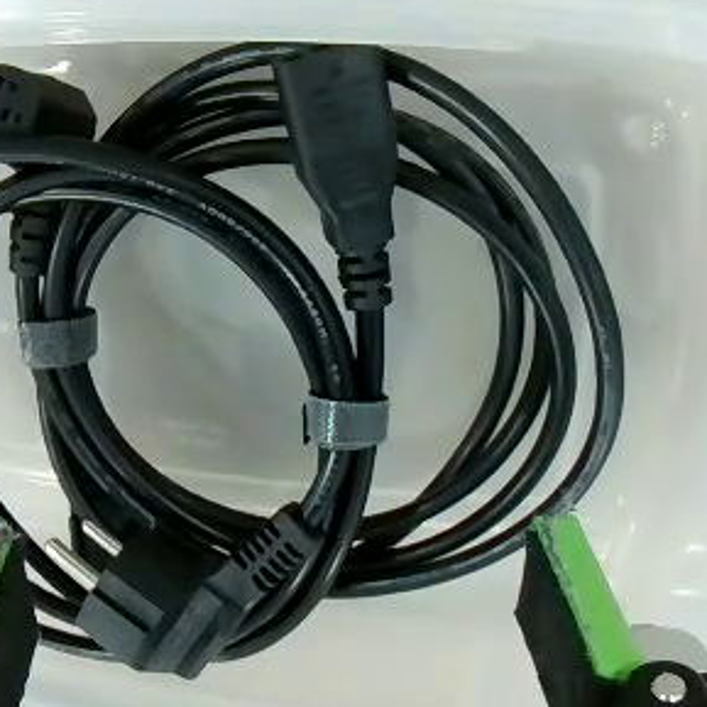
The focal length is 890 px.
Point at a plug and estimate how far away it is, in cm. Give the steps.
Location: (336, 103)
Edge pixels: (306, 185), (395, 170)
Apparent size = sqrt((395 - 306)**2 + (185 - 170)**2) = 90 px
Actual size ~ 1.9 cm
Depth = focal length * actual size / apparent size = 890 * 1.9 / 90 = 18.8 cm
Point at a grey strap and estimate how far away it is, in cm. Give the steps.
Location: (336, 421)
Edge pixels: (303, 420), (386, 426)
Apparent size = sqrt((386 - 303)**2 + (426 - 420)**2) = 83 px
Actual size ~ 1.9 cm
Depth = focal length * actual size / apparent size = 890 * 1.9 / 83 = 20.4 cm
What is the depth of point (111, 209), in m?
0.224
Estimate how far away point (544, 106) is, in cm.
21.7
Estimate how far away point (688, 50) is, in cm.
10.9
